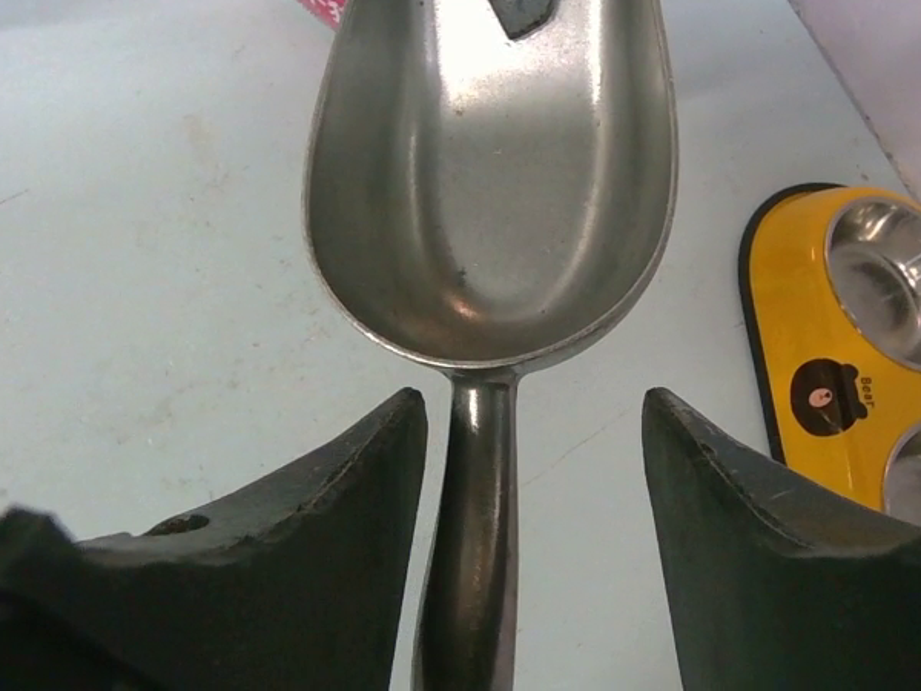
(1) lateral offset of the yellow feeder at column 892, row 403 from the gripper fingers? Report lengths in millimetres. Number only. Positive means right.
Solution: 235
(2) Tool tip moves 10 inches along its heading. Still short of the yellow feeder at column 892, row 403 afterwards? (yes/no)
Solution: No
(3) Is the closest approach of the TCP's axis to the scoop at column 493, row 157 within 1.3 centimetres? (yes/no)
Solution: No
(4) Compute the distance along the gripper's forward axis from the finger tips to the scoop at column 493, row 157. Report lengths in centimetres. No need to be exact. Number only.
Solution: 6
